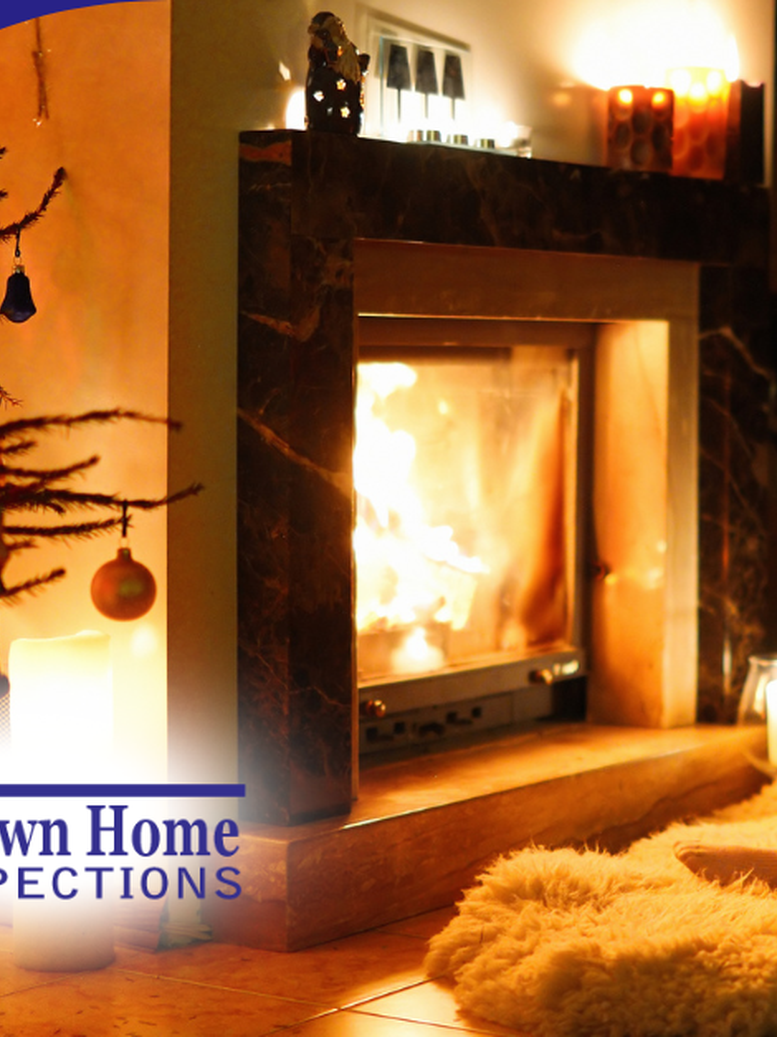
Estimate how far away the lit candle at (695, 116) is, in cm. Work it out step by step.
Edges: (700, 66), (700, 178)
Real size ≈ 17.5 cm
Apparent size = 178 - 66 = 112 px
Focal length ≈ 1840 px
Distance = focal length · real size / apparent size = 1840 · 17.5 / 112 = 287.5 cm
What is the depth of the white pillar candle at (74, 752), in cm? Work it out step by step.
Edges: (61, 636), (61, 972)
Real size ≈ 37.1 cm
Apparent size = 972 - 636 = 336 px
Distance = focal length · real size / apparent size = 1840 · 37.1 / 336 = 203.2 cm
